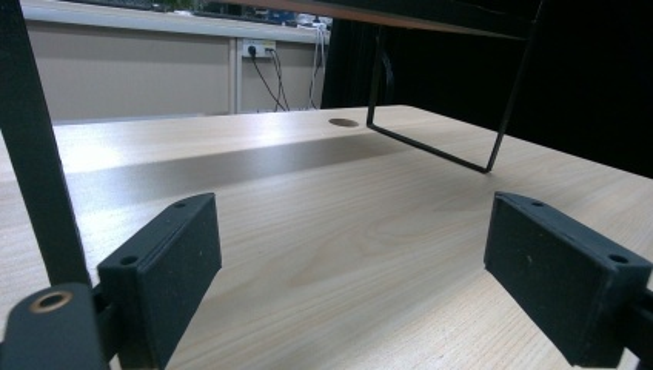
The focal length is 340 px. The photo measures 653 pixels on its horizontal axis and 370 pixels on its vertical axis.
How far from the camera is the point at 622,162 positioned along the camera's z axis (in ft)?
2.735

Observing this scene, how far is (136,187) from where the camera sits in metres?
0.255

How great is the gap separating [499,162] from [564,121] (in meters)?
0.705

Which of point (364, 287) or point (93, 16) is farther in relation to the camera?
point (93, 16)

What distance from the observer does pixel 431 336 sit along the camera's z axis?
153mm

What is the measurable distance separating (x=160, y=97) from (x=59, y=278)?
4.695 feet

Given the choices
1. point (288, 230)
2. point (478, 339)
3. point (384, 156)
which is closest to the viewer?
point (478, 339)

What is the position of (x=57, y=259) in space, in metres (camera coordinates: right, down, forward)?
(-0.116, 0.032, 0.144)

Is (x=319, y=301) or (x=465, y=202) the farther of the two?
(x=465, y=202)

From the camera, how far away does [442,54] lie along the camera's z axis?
3.825ft

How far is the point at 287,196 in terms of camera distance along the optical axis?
268 millimetres

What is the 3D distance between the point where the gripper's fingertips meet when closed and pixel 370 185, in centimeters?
19.6

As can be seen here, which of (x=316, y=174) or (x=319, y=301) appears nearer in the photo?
(x=319, y=301)

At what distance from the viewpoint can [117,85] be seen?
1.274 m

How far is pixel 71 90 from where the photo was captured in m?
1.182

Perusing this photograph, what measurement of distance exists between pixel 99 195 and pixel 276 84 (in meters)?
1.548

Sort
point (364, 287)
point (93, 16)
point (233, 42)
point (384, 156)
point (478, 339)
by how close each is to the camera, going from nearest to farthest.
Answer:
1. point (478, 339)
2. point (364, 287)
3. point (384, 156)
4. point (93, 16)
5. point (233, 42)

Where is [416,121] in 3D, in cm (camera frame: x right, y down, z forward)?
(15.5, -11.1, 57.5)

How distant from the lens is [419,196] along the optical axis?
0.965 feet

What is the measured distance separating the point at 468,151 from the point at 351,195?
0.230 meters

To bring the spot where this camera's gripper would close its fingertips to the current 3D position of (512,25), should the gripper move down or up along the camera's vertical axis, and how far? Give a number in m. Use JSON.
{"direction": "up", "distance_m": 0.137}

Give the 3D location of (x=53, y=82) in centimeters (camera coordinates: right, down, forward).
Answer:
(-94.0, -35.5, 114.1)

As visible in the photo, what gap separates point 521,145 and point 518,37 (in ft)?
0.831

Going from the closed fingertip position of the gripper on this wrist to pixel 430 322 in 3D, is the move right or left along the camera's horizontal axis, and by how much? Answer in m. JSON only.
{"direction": "right", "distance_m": 0.041}

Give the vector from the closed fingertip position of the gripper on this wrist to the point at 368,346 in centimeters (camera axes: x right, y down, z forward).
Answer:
(0.9, 6.3, 3.3)

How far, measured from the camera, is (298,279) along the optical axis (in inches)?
7.10

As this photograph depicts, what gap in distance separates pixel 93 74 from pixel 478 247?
1442 millimetres
